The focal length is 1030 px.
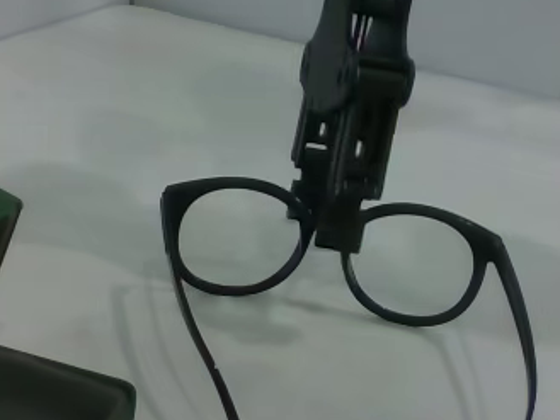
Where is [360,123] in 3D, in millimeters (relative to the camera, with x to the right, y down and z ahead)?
(30, -33, 403)

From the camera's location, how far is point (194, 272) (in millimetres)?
473

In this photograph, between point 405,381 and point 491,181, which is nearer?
point 405,381

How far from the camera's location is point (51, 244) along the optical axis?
1.564 feet

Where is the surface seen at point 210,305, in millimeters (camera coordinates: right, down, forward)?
(-30, 41, 448)

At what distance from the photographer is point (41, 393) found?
0.341m

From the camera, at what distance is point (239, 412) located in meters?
0.376

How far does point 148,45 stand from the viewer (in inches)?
32.46

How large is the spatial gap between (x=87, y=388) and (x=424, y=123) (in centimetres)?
44.9

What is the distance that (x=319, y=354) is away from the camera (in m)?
0.424

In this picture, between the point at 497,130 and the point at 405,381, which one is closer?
the point at 405,381

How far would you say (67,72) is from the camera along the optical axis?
0.723 m

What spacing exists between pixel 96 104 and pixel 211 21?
10.90 inches

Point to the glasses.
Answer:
(412, 266)

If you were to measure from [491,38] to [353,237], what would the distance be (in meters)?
0.469

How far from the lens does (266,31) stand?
91.1 centimetres

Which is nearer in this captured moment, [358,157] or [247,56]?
[358,157]

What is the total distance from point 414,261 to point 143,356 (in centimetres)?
17.6
